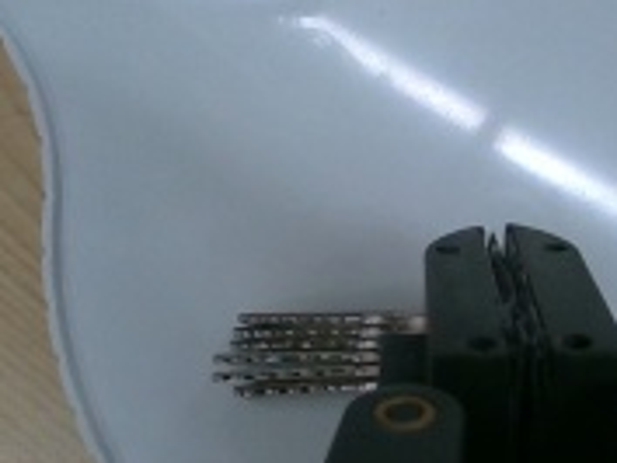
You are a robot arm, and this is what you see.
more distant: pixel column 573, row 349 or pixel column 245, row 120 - Pixel column 245, row 120.
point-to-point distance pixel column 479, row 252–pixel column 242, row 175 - 5.4cm.
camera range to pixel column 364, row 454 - 6.6cm.
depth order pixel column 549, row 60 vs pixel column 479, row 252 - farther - Pixel column 549, row 60.
